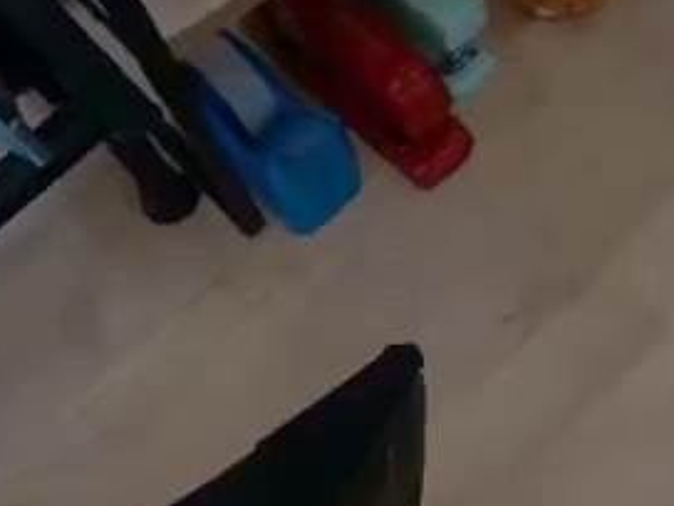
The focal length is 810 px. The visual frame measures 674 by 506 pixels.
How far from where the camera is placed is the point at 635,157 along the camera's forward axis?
16.05 inches

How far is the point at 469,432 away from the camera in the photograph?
36.8 cm

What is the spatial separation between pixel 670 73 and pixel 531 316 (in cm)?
16.6

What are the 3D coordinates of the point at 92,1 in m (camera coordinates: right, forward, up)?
(-0.075, 0.269, 0.079)

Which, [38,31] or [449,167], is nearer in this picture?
[38,31]

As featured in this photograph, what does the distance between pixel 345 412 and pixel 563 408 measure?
304mm

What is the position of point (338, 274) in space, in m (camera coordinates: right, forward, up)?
(0.002, 0.411, -0.011)

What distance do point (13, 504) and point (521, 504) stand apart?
230 millimetres

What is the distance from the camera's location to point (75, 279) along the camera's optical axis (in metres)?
0.436

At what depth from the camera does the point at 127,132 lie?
31.5 cm

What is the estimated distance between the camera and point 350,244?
417 millimetres

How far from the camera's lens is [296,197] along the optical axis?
399 mm

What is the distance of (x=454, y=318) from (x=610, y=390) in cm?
8.3

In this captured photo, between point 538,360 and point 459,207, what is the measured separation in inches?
3.59

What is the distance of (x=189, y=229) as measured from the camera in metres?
0.436

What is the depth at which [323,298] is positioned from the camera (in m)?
0.407

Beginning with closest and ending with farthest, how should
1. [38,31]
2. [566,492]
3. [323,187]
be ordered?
[38,31] → [566,492] → [323,187]

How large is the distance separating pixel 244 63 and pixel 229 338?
0.133 metres

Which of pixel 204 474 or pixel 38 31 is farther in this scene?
pixel 204 474

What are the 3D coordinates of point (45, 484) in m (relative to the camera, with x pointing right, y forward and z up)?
(-0.129, 0.396, -0.106)

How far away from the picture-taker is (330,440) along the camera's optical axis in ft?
0.255

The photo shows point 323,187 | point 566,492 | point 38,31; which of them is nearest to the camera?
point 38,31

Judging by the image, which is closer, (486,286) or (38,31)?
(38,31)
